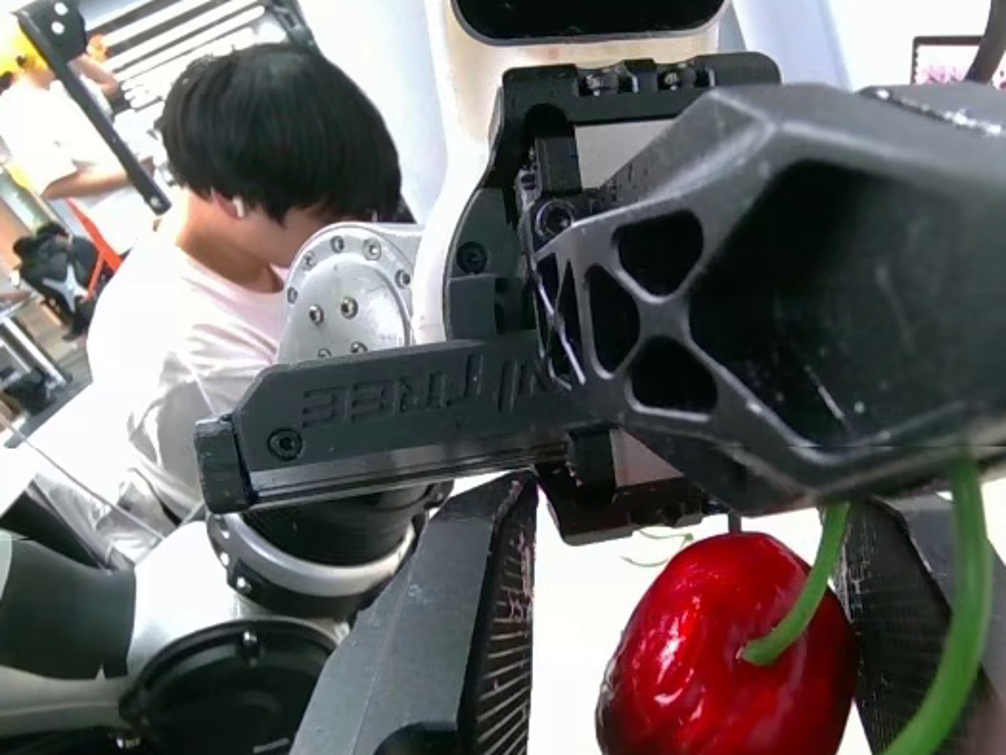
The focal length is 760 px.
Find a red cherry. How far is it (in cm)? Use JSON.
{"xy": [727, 685], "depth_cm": 7.2}
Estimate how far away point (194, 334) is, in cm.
84.9
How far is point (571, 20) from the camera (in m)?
0.120
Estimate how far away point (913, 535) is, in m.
0.073
